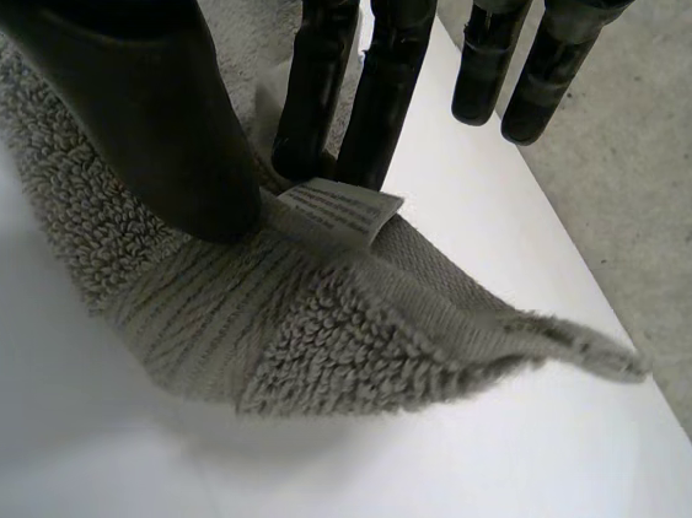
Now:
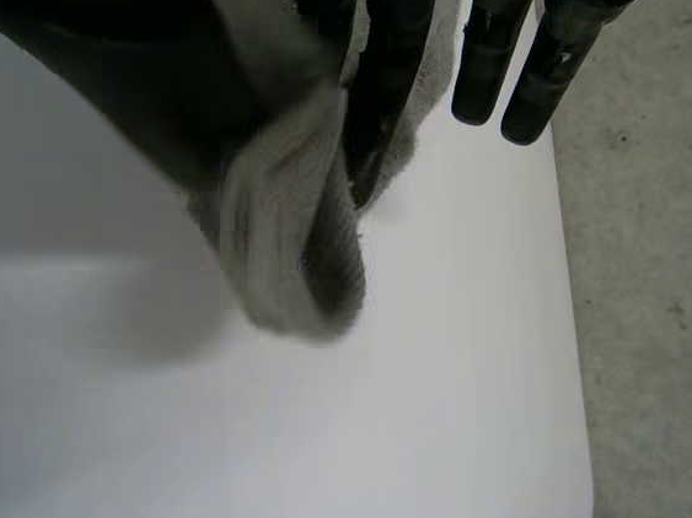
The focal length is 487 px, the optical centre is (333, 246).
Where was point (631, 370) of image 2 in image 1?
[676, 313]
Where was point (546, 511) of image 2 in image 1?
[660, 501]
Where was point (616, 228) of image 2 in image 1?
[599, 181]
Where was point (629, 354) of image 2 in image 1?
[668, 298]
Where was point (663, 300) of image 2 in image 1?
[676, 232]
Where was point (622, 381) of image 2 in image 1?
[673, 327]
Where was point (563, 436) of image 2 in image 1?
[640, 410]
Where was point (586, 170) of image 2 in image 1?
[546, 137]
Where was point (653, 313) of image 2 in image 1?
[672, 249]
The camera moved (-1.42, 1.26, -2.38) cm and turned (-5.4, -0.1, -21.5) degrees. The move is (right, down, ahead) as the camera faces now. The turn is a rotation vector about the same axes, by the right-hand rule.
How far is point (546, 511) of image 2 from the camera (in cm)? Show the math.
In image 1: (660, 501)
Lens distortion: small
Without the rotation = (660, 501) rotated by (5.4, 0.1, 21.5) degrees = (542, 541)
Parallax in y = 541 − 511 = 30 px
Pixels from centre = 541 − 246 = 295 px
Depth = (focal length × move down − pixels from centre × move ahead) ÷ parallax = (487 × 1.26 − 295 × (-2.38)) ÷ 30 = (613.62 − (-702.1)) ÷ 30 = 1315.72 ÷ 30 = 43.9 cm
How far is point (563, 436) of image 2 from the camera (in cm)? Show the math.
In image 1: (640, 410)
Lens distortion: small
Without the rotation = (640, 410) rotated by (5.4, 0.1, 21.5) degrees = (560, 458)
Parallax in y = 458 − 436 = 22 px
Pixels from centre = 458 − 246 = 212 px
Depth = (focal length × move down − pixels from centre × move ahead) ÷ parallax = (487 × 1.26 − 212 × (-2.38)) ÷ 22 = (613.62 − (-504.56)) ÷ 22 = 1118.18 ÷ 22 = 50.8 cm
